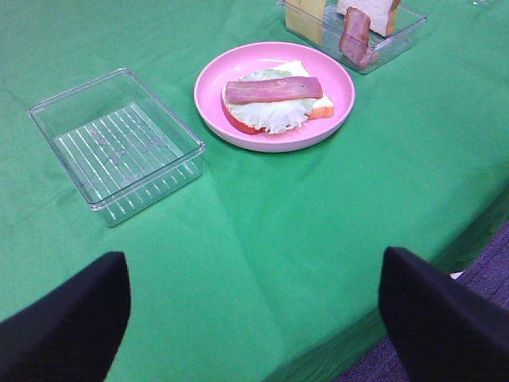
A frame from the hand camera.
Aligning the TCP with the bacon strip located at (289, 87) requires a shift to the right.
